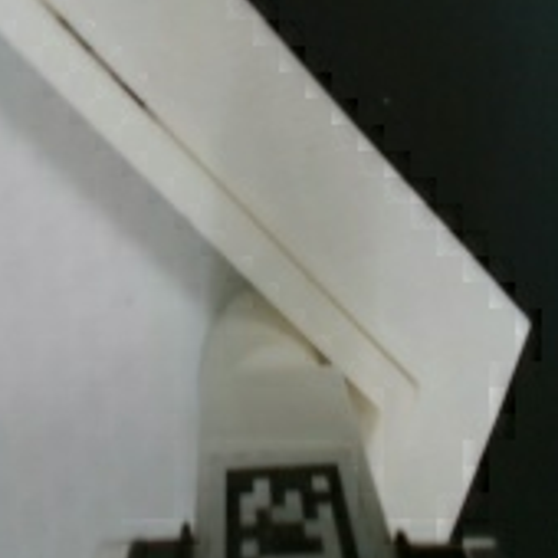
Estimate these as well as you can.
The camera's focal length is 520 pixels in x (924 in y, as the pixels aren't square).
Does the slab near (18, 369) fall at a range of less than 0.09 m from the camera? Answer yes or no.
No

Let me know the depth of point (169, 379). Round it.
0.14 m

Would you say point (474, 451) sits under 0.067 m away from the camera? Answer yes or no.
No

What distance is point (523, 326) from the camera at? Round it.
0.13 m

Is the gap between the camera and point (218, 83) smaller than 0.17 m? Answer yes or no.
Yes

